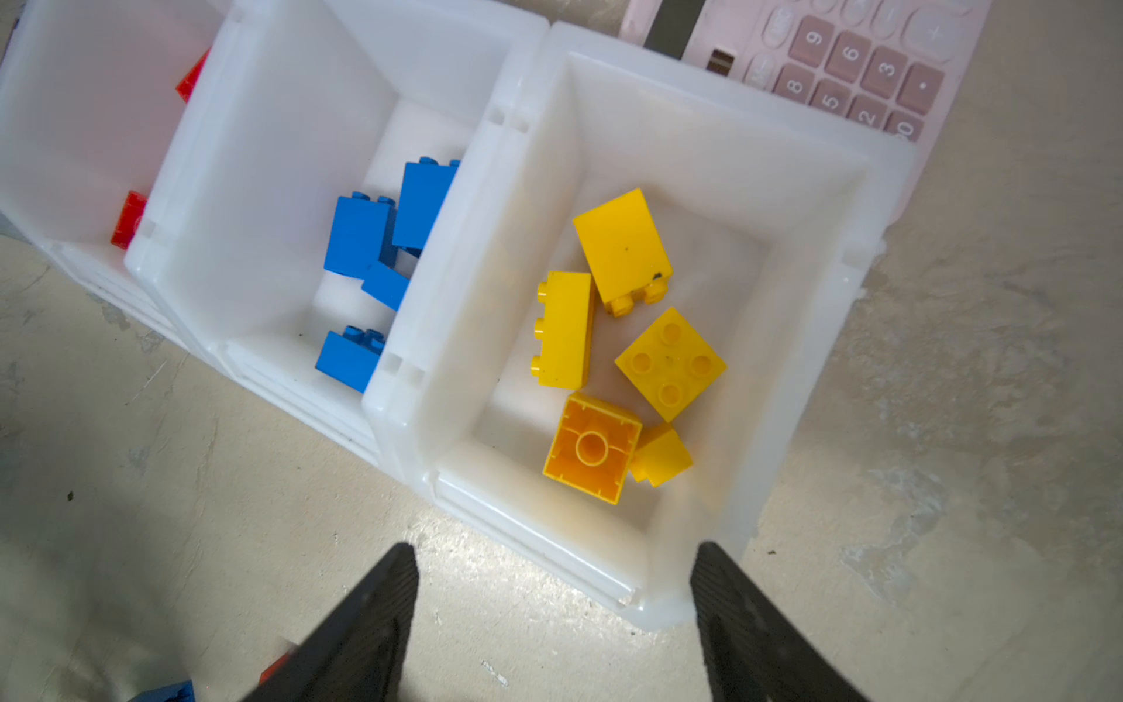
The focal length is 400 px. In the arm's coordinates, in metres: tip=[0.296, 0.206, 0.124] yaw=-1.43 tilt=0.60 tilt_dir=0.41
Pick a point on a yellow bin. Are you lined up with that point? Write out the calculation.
Yellow bin: at (729, 103)
Where the gripper would land, going straight down: (580, 500)
Error right in the image ~ 0.052 m
Error up in the image ~ 0.124 m
Image right, in the arm's axes = (cos(yaw), sin(yaw)) = (cos(-1.43), sin(-1.43)) = (0.140, -0.990)
Image up, in the arm's axes = (-sin(yaw), cos(yaw)) = (0.990, 0.140)
Move = error right * image right + error up * image up = 0.052 * (0.140, -0.990) + 0.124 * (0.990, 0.140) = (0.130, -0.034) m
Goal = tip + move = (0.296, 0.206) + (0.130, -0.034) = (0.426, 0.172) m
Distance to move = sqrt(0.130**2 + (-0.034)**2) = 0.134 m
Lined up (within 0.02 m)? 0.134 >= 0.02, so no
